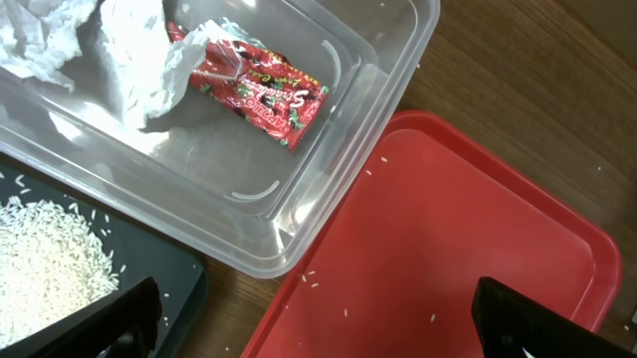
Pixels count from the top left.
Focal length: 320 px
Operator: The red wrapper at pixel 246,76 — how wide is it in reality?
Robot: 5.2 cm
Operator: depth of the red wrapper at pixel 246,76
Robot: 23.3 cm
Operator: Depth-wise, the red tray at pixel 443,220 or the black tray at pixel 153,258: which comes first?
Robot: the black tray
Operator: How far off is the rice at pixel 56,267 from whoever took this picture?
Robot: 23.8 cm
